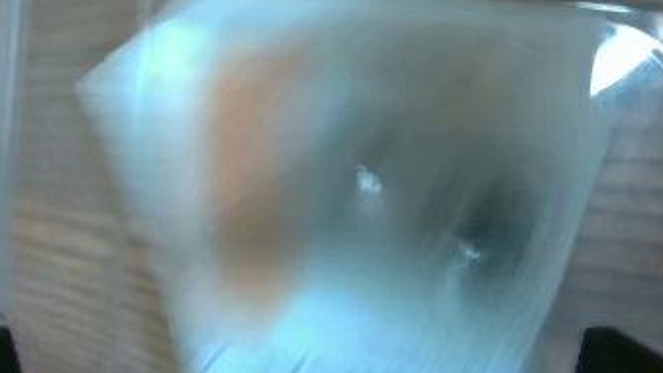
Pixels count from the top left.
At what distance from the camera does the surface at (191, 264) appear?
A) 201 millimeters
B) 375 millimeters
A

Camera distance of the surface at (595, 252)?
A) 170 millimeters
B) 98 millimeters
A

Estimate how far from the lens the surface at (620, 271) is.
A) 358 millimeters
B) 169 millimeters
B

